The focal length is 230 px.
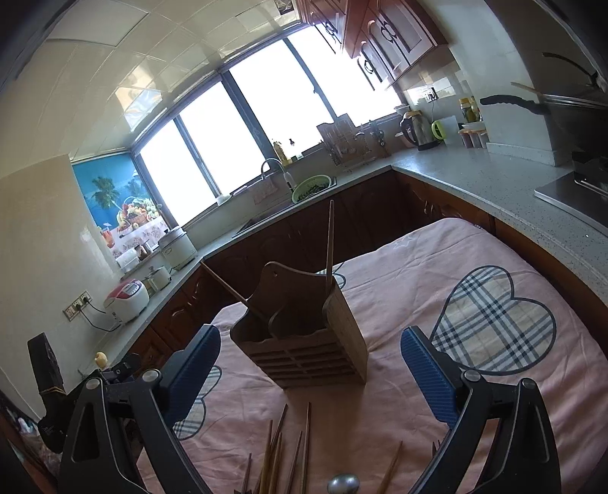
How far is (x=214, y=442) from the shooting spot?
0.842ft

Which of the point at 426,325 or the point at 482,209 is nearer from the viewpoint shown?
the point at 426,325

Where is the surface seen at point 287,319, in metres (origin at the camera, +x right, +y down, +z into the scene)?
(-0.025, 0.070, 0.275)

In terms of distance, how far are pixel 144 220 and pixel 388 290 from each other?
2.23 m

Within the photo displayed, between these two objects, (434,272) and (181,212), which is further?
(181,212)

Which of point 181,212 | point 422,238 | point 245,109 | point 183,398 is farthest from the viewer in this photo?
point 181,212

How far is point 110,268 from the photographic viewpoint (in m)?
1.23

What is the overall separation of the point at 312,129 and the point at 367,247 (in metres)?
1.07

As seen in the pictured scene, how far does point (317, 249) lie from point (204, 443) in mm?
1216

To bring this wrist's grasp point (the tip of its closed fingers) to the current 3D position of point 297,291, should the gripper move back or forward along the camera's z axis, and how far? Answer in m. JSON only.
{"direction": "forward", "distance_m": 0.157}

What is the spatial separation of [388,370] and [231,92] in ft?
7.07

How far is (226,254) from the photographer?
1493 mm

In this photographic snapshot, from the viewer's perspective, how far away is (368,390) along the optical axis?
0.25 metres

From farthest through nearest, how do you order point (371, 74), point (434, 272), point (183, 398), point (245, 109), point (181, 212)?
point (181, 212), point (245, 109), point (371, 74), point (434, 272), point (183, 398)

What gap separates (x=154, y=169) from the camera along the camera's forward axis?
1.88 metres

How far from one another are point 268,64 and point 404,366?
217.9 centimetres

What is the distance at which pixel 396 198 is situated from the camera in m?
1.20

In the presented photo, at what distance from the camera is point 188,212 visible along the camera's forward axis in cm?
207.8

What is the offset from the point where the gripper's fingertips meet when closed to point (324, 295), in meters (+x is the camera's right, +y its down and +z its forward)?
(0.018, 0.005, 0.147)

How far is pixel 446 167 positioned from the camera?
66.6 cm

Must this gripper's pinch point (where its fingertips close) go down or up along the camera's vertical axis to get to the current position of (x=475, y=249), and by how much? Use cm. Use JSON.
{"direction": "up", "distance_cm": 5.7}

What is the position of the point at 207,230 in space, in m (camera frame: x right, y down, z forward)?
(-0.929, -0.275, 1.999)

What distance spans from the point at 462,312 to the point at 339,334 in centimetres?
18.2

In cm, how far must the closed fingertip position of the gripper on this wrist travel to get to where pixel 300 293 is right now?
15.7

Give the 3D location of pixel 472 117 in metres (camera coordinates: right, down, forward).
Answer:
(0.779, -0.675, 0.745)

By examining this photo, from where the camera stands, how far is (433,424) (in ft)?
0.56

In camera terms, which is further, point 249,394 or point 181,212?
point 181,212
